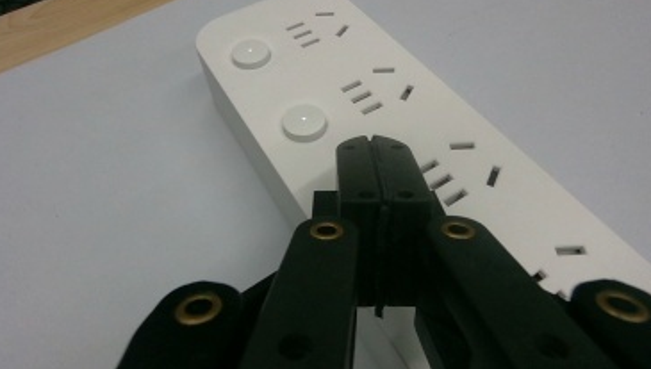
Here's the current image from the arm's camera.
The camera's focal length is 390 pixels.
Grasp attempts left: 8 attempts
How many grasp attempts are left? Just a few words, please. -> 8 attempts
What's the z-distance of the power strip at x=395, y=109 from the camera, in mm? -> The power strip at x=395, y=109 sits about 130mm away.
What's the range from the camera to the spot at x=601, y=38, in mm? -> Close to 193mm.
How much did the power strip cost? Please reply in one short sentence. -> I can't tell the power strip's price from the photo.
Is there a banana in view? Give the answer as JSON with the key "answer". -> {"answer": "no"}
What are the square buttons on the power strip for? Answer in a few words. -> The buttons are round, probably switches.
